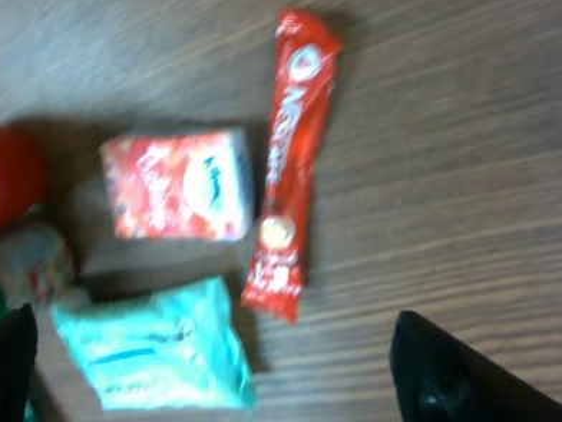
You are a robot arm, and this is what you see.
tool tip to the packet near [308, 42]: 14.6 cm.
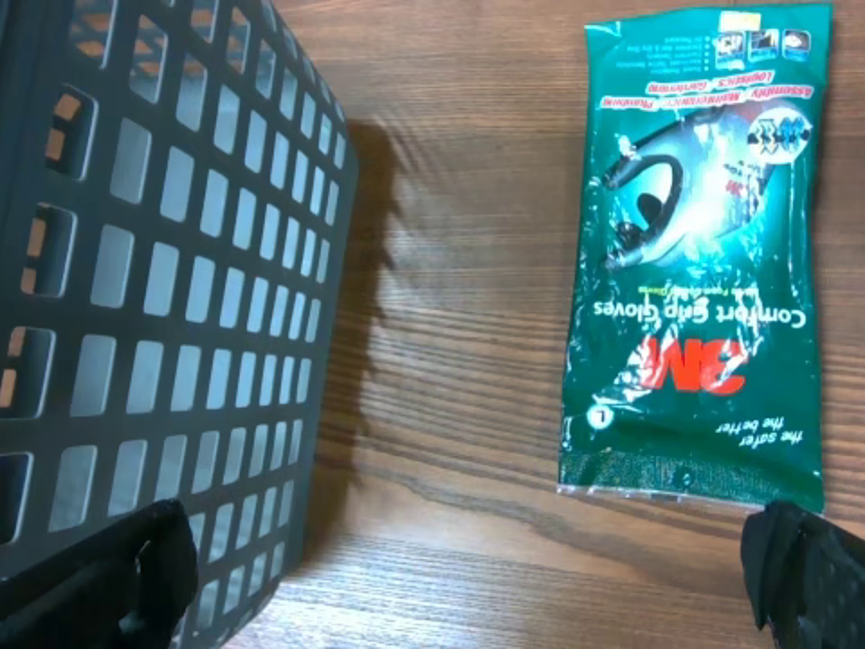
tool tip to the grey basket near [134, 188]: 17.3 cm.
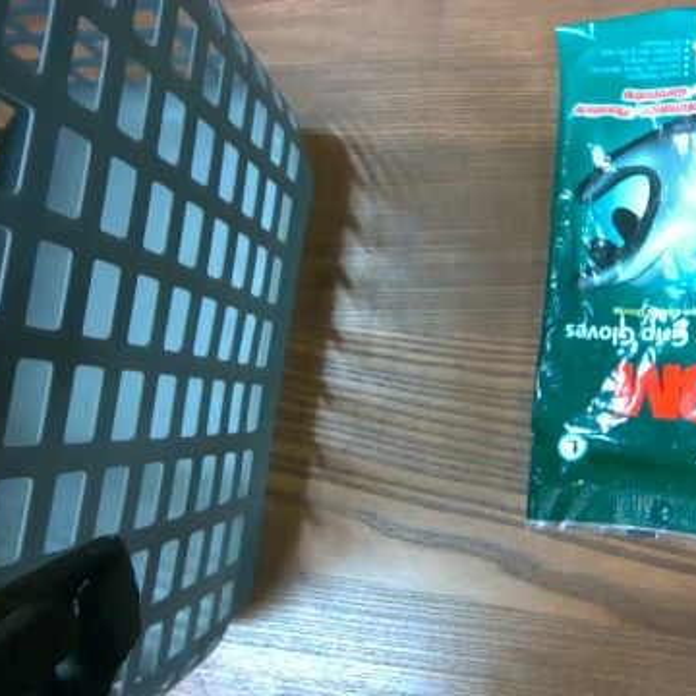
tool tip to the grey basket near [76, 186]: 17.6 cm.
